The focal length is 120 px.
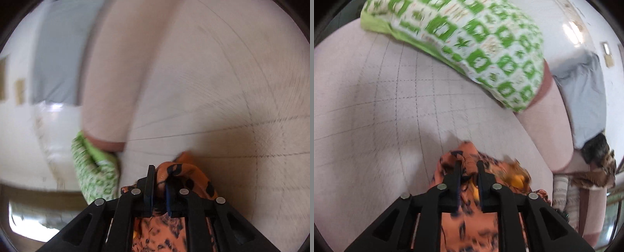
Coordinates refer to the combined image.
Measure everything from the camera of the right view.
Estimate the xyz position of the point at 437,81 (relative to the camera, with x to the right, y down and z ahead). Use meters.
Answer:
(-0.059, -0.097, 0.203)

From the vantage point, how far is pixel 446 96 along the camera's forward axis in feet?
0.69

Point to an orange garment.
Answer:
(469, 228)

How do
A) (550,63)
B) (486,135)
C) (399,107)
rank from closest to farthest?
1. (399,107)
2. (486,135)
3. (550,63)

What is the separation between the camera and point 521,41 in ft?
0.56

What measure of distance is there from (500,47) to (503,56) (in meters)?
0.02

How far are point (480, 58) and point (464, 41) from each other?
44mm

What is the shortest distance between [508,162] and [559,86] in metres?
0.47

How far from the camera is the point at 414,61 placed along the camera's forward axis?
0.18 m

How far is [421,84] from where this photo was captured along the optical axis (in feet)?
0.59

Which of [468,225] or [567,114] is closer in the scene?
[468,225]

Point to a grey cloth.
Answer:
(585, 101)

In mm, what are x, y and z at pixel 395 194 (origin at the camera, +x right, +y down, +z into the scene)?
(-91, 76, 114)

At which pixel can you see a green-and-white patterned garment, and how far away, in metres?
(479, 50), 0.167 metres

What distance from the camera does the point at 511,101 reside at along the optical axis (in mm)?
275

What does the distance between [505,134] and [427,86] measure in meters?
0.23

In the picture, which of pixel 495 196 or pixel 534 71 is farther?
pixel 534 71

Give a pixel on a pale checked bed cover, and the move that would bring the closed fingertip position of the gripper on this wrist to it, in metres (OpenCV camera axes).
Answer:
(382,101), offset (-0.120, -0.080, -0.001)

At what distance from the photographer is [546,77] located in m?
0.36

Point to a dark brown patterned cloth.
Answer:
(607,171)

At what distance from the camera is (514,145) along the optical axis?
34.6 cm

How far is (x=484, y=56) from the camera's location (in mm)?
177
